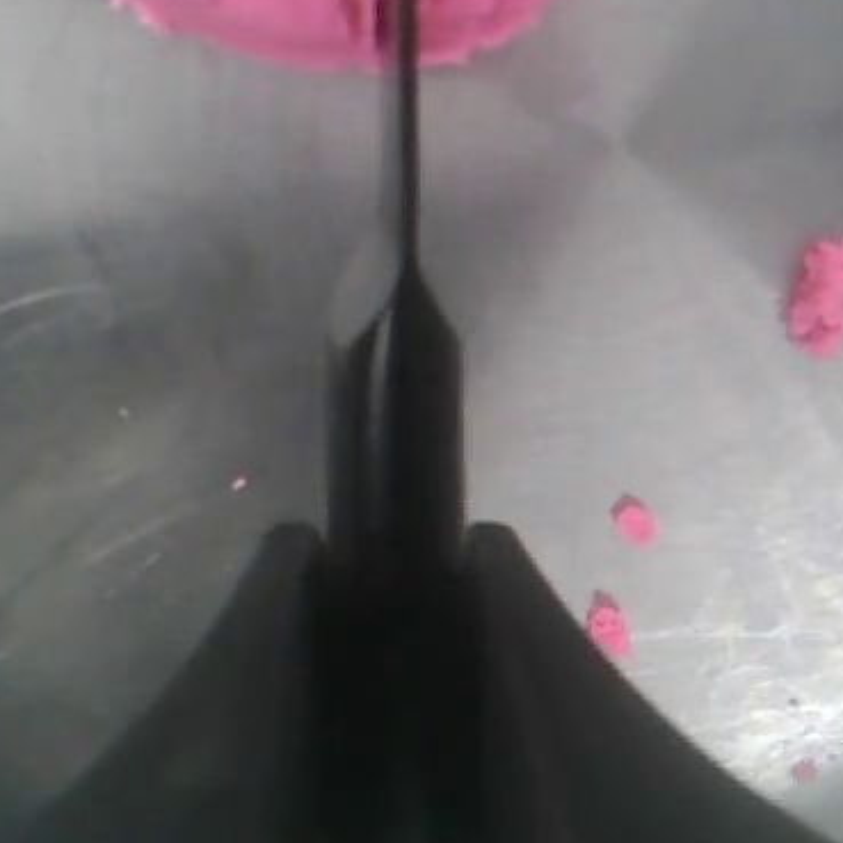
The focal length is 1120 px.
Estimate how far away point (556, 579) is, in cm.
15.3
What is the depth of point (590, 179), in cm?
13.4
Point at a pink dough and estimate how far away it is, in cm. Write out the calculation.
Pixel: (819, 311)
Opposite edges: (817, 355), (822, 239)
Size in the image = sqrt((822 - 817)**2 + (355 - 239)**2) = 116 px
Real size ~ 1.5 cm
Depth = focal length * real size / size in the image = 1120 * 1.5 / 116 = 14.5 cm
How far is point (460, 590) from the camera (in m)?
0.111
